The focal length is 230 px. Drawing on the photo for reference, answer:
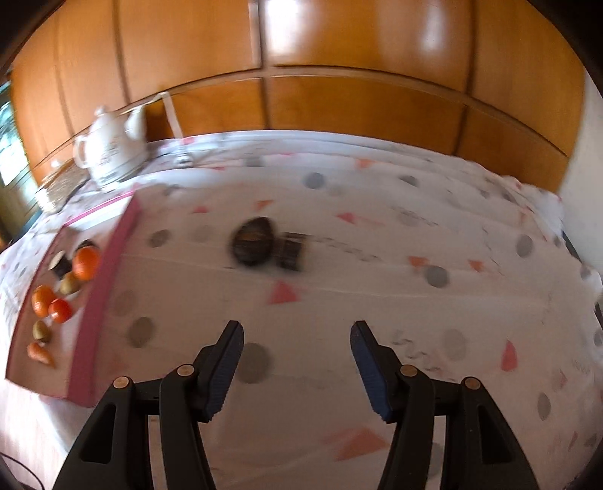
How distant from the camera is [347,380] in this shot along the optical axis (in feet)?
0.467

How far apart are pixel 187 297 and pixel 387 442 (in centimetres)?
19.4

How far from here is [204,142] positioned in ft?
1.372

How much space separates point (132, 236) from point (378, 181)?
1.126 feet

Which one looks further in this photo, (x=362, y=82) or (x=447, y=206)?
(x=362, y=82)

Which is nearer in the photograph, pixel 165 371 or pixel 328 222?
pixel 165 371

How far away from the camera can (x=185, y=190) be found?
30.7 cm

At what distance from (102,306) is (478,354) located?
35.3cm

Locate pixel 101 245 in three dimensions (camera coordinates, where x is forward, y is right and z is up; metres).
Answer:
(0.239, -0.273, 0.024)

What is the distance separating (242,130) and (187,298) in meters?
0.386

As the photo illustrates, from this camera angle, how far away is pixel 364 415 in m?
0.123

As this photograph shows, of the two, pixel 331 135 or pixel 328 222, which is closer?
pixel 328 222

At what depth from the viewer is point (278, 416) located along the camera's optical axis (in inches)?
4.91

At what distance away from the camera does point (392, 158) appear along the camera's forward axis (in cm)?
34.7

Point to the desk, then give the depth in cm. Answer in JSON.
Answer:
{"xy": [377, 293], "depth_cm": 19.0}

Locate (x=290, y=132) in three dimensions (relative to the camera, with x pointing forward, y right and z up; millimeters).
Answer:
(392, -11, 246)

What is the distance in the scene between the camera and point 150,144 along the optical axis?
1.447ft

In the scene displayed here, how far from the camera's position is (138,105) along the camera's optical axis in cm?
37.9
